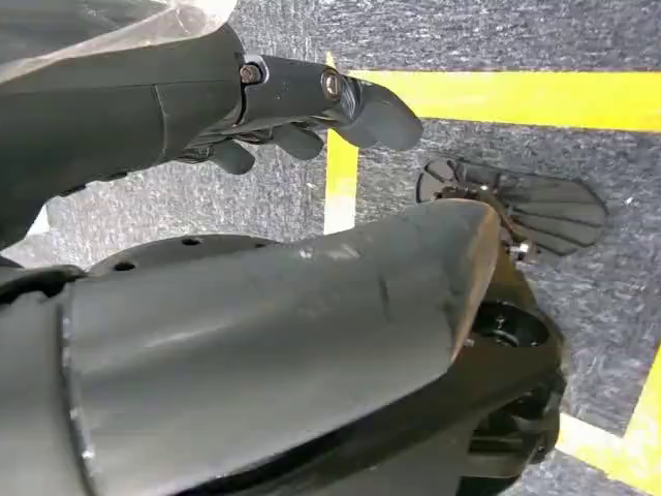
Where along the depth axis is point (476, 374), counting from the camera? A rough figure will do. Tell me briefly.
About 8 inches from the camera.

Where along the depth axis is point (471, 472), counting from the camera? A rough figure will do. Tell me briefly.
About 8 inches from the camera.

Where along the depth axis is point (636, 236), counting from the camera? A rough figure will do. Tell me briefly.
About 23 inches from the camera.

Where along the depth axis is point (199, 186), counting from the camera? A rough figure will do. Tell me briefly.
About 42 inches from the camera.

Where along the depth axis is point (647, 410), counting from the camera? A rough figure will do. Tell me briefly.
About 25 inches from the camera.

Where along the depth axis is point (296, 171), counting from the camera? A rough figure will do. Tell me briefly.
About 36 inches from the camera.

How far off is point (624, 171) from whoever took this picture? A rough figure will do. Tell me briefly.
23 inches, roughly.

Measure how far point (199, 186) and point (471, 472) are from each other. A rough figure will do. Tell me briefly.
Straight line: 39 inches.

